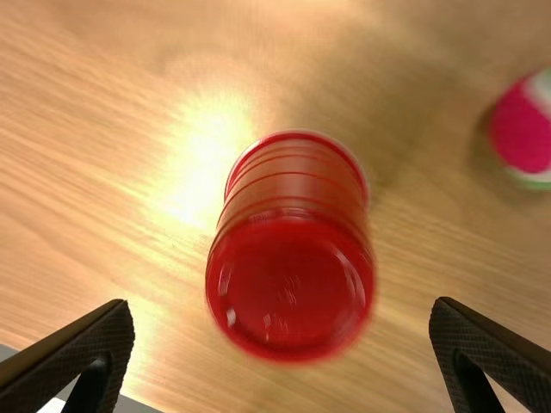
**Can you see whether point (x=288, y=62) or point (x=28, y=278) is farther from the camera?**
Looks like point (x=28, y=278).

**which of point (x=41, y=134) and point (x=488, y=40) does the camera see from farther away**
I think point (x=41, y=134).

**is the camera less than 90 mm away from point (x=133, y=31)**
No

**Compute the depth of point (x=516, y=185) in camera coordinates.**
Somewhere near 212 mm.

